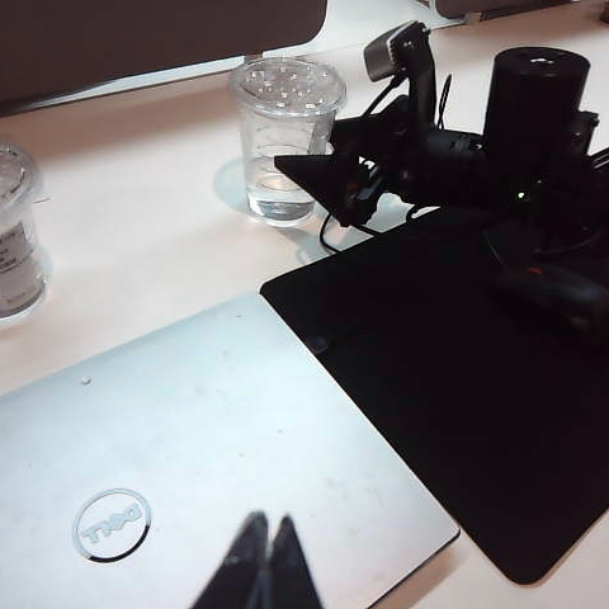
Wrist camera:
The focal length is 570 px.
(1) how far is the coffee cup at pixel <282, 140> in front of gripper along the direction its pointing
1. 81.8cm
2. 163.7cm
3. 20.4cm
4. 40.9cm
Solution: 4
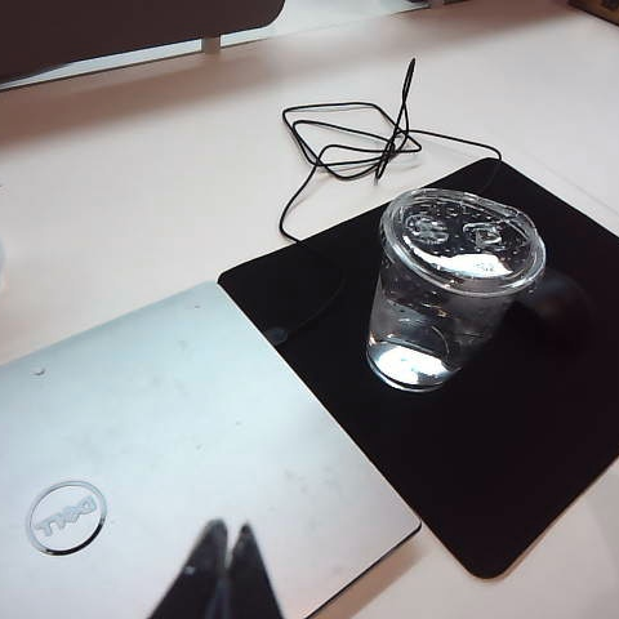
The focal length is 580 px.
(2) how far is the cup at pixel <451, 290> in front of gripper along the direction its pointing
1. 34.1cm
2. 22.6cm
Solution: 2
